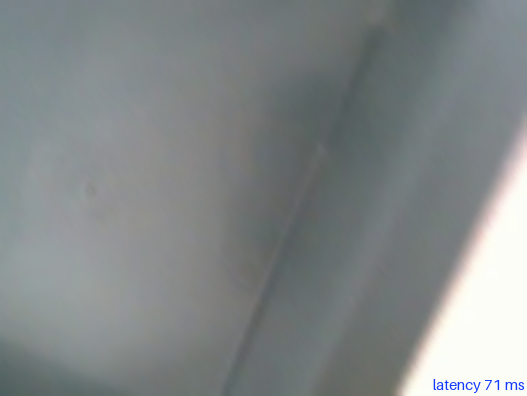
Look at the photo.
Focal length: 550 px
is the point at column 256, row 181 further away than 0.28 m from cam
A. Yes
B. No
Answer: B
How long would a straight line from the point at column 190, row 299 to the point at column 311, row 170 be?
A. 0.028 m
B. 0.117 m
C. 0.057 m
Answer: C
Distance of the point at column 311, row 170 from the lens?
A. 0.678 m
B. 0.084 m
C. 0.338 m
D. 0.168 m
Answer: D
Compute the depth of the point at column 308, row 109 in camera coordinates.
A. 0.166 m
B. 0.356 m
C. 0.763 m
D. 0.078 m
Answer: A
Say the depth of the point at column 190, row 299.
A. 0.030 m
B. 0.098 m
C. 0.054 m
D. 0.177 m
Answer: D
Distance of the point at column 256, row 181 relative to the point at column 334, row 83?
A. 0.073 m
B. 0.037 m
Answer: B
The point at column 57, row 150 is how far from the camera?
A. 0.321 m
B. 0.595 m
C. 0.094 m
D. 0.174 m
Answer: D
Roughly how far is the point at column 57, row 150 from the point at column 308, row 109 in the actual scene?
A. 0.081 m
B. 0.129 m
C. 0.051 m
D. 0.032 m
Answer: A
